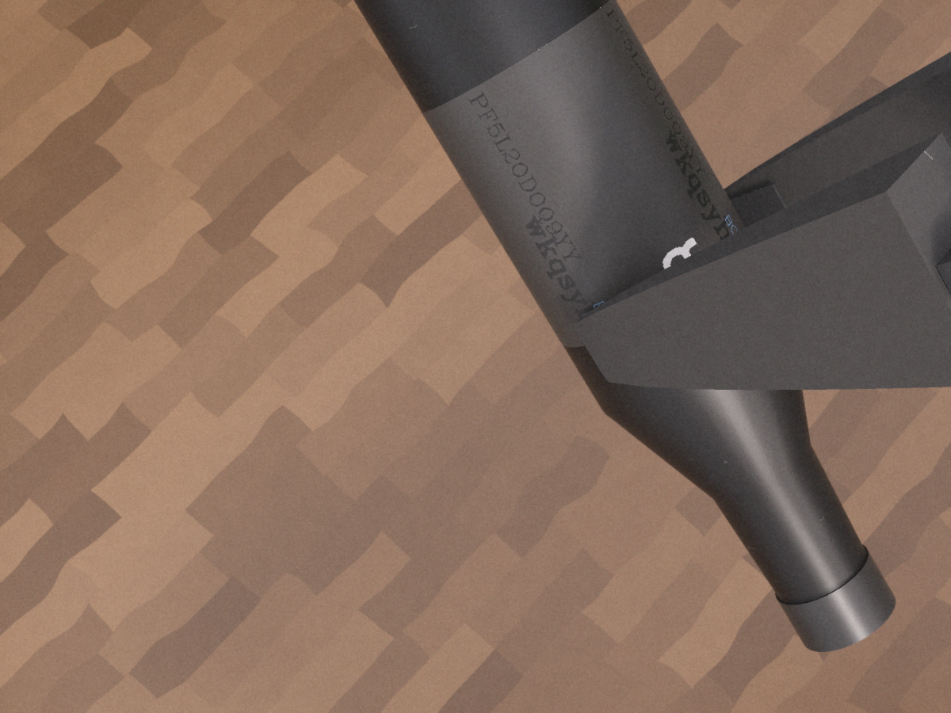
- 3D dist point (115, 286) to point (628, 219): 51.4 in
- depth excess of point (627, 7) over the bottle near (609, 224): 53.5 in
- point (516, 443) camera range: 63.5 in
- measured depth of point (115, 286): 65.5 in
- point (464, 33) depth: 16.2 in
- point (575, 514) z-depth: 62.5 in
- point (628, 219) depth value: 16.6 in
